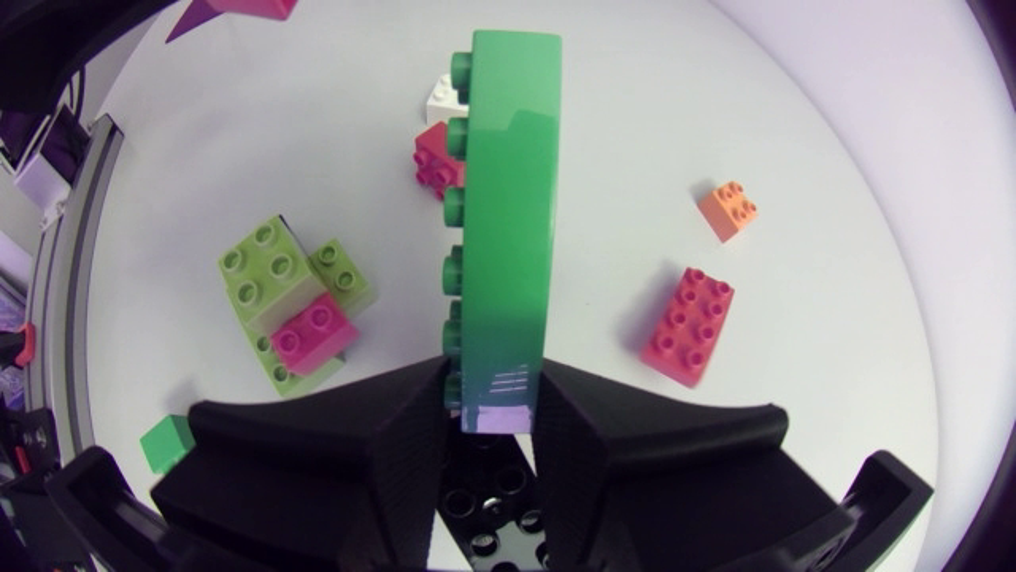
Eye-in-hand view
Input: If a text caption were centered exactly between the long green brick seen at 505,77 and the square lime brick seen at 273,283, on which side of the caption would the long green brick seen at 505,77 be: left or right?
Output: Right
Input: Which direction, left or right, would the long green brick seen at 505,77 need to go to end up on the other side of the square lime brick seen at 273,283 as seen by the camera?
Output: Left
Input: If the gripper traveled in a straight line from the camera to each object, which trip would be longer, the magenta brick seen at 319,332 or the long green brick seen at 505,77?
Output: The magenta brick
